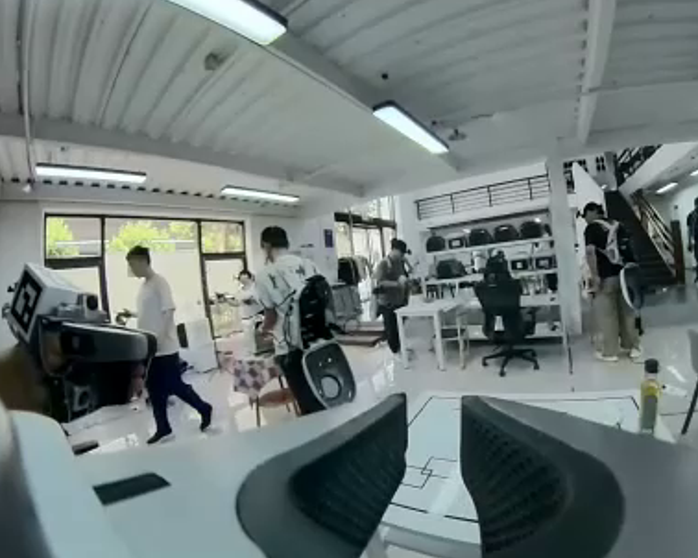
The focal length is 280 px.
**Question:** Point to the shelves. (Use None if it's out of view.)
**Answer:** (510,235)

